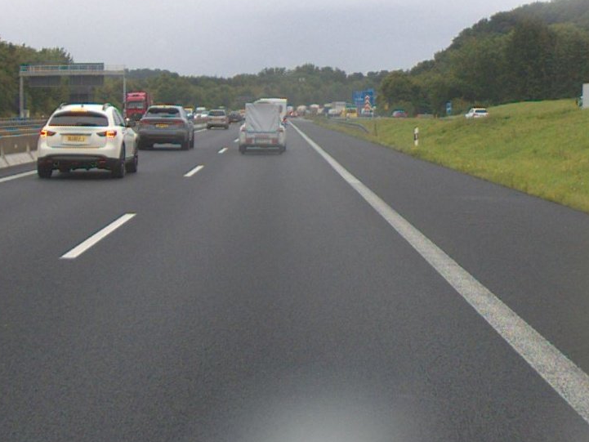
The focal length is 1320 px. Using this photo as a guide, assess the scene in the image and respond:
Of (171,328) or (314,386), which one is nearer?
(314,386)

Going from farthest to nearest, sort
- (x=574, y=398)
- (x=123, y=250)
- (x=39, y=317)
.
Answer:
(x=123, y=250)
(x=39, y=317)
(x=574, y=398)

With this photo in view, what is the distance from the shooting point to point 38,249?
47.9ft

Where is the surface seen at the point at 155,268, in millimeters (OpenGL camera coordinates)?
(-1346, -438, -12910)

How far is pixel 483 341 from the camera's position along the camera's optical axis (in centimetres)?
901

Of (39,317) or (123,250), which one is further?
(123,250)

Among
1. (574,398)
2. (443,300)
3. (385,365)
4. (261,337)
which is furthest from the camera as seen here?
(443,300)

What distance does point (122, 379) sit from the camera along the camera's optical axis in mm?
7605

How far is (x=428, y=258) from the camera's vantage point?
1386 centimetres

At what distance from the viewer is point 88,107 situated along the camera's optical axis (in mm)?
29718

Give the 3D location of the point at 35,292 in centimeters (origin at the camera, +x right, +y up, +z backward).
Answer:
(-216, -56, -1110)

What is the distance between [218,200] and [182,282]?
1083 cm

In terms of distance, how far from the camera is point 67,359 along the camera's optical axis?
817 cm

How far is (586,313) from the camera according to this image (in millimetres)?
10135

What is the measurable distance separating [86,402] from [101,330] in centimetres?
238

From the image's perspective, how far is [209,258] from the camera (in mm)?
13708

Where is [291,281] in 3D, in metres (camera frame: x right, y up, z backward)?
(-0.03, -0.51, -11.71)

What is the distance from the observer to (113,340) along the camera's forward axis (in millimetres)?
8919

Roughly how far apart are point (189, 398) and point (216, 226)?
34.0ft

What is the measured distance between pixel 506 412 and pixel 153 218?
12208mm

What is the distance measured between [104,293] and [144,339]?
2.19 meters

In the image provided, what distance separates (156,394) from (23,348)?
169 centimetres

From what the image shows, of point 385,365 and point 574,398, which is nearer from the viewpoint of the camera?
point 574,398
